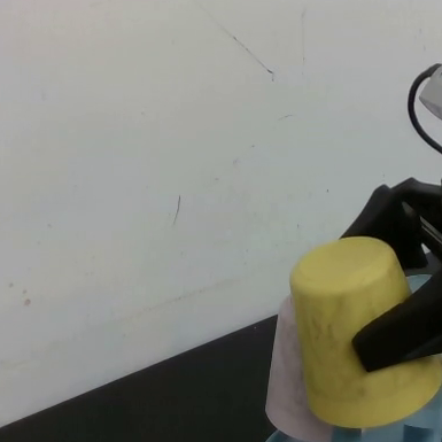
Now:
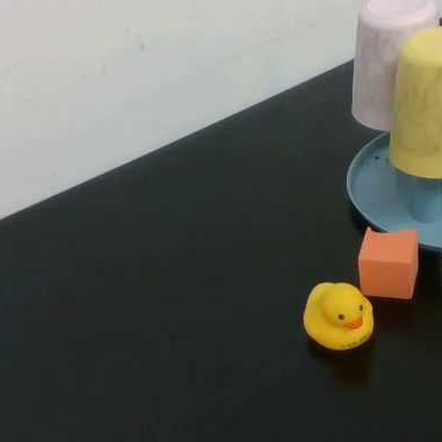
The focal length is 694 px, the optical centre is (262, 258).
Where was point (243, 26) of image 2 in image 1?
[149, 283]
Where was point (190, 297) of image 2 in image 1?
out of view
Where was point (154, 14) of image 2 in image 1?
[46, 268]
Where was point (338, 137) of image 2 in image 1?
[244, 415]
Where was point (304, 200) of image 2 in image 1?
out of view
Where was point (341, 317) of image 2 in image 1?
out of view
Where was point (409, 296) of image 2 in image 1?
out of view
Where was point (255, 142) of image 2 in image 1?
[148, 415]
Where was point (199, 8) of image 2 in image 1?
[99, 264]
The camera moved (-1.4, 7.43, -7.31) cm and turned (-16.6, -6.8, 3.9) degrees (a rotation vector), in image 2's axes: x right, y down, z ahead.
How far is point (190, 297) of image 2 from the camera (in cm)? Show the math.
In image 1: out of view, so can't triangulate
Depth by eye ≈ 52.0 cm
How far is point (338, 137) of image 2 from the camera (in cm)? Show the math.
In image 1: (244, 415)
Lens distortion: small
With the camera's turn undone = (244, 415) rotated by (16.6, 6.8, -3.9) degrees = (330, 209)
Shift in y = 209 − 137 = 72 px
Pixels from centre = 209 − 258 = -49 px
Depth = (focal length × move down − pixels from centre × move ahead) ÷ shift = (694 × 7.43 − (-49) × (-7.31)) ÷ 72 = (5156.42 − 358.19) ÷ 72 = 4798.23 ÷ 72 = 66.6 cm
